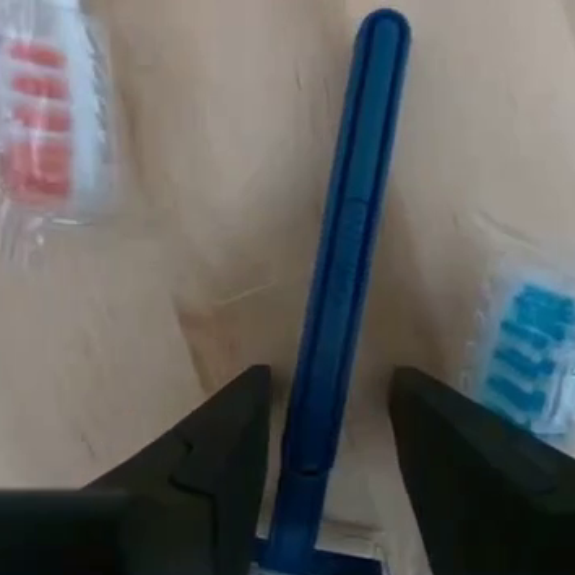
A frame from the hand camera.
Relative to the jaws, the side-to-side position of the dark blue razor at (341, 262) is 0.2 cm to the left.
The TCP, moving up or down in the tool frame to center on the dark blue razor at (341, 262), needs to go 2.9 cm up.
